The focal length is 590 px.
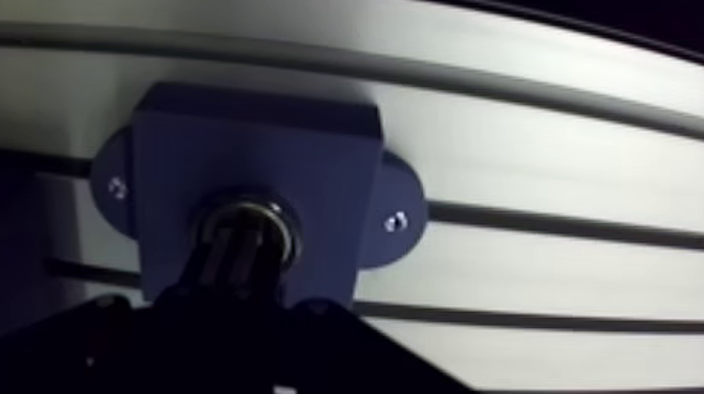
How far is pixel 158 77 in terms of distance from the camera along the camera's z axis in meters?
0.182

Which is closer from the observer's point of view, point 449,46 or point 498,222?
point 449,46

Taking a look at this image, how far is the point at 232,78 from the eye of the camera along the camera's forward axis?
184 millimetres

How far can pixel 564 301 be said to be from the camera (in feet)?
0.774

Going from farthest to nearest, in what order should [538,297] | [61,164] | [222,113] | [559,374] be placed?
[559,374]
[538,297]
[61,164]
[222,113]

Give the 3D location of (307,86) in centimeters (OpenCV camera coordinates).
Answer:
(-1.4, -3.5, 18.6)

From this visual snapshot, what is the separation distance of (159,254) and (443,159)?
4.00 inches

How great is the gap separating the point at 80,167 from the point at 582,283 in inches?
8.13

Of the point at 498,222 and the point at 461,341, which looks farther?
the point at 461,341

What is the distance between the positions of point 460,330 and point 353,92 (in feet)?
0.379

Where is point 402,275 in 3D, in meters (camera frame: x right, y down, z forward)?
(0.020, 0.030, 0.226)

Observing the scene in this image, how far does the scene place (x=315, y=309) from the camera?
12.9 centimetres

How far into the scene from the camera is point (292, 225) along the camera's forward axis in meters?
0.175

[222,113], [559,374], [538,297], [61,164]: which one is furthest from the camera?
[559,374]

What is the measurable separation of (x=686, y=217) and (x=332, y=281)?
149 millimetres

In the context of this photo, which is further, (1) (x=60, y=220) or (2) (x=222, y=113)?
(1) (x=60, y=220)

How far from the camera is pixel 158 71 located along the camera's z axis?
0.181 meters

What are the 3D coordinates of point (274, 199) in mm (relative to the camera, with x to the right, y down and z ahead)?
(-23, 1, 174)

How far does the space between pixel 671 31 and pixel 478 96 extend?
75mm

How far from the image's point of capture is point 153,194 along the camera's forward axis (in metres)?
0.176

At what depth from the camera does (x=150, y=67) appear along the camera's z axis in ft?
0.592

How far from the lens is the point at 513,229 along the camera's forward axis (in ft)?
0.711

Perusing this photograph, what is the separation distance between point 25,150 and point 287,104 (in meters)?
0.104
